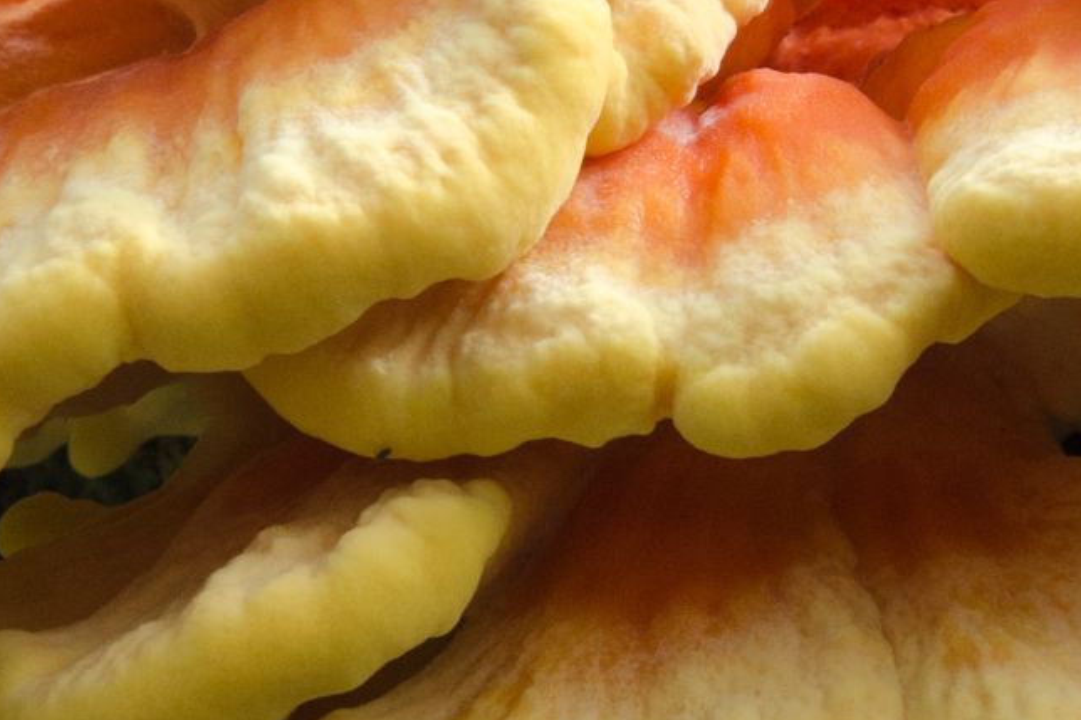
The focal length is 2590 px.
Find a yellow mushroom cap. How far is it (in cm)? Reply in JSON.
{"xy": [672, 299], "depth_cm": 42.5}
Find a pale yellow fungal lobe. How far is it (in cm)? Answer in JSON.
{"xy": [200, 215], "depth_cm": 42.4}
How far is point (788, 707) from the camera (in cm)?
43.3
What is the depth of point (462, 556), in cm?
43.4
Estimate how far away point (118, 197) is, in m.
0.43
